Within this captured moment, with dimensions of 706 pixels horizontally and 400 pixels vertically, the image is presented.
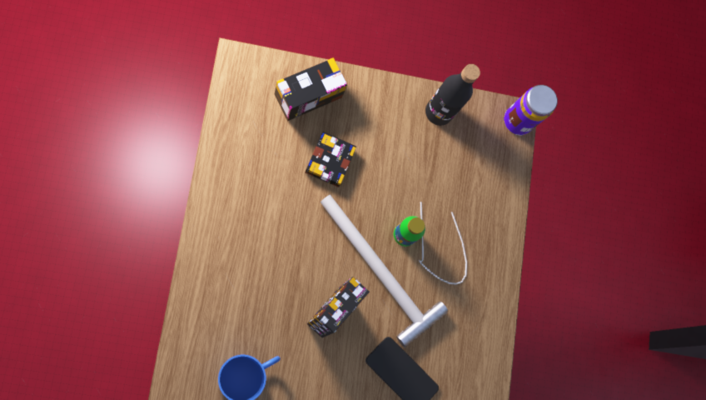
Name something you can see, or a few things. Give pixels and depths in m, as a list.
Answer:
- box [310, 89]: 1.626 m
- hammer [386, 277]: 1.624 m

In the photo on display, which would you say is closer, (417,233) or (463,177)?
(417,233)

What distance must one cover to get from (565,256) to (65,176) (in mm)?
1555

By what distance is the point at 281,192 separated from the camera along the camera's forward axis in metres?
1.65

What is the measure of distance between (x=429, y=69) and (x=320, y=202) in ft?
3.97

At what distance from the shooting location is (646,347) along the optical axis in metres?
2.65

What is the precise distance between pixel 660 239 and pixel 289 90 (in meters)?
1.62

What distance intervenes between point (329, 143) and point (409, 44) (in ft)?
3.86

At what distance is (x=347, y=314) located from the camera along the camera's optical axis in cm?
144.7

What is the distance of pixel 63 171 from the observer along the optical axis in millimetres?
2485

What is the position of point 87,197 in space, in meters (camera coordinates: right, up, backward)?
(-0.781, 0.006, -2.480)

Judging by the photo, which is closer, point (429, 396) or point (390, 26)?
point (429, 396)

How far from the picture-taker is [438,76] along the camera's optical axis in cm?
273.5

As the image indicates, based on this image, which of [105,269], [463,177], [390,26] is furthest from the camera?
[390,26]

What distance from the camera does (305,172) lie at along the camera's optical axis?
1660 mm

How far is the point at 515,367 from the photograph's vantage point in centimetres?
257.2

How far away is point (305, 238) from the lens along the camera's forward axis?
64.62 inches

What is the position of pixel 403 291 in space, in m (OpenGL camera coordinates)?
(0.097, -0.176, -1.626)
